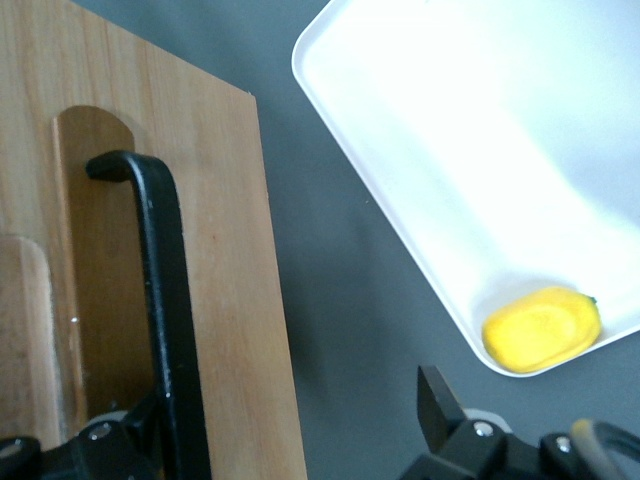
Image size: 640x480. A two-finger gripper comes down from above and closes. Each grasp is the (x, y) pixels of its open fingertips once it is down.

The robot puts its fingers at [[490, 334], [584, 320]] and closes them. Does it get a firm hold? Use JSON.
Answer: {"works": false, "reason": "too_narrow"}

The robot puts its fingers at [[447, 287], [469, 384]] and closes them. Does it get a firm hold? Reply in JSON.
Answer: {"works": false, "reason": "misses"}

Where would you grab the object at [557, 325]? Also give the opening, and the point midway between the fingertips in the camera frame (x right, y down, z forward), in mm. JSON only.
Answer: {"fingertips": [[512, 284], [567, 369]], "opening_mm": 73, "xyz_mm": [167, 66, 297]}

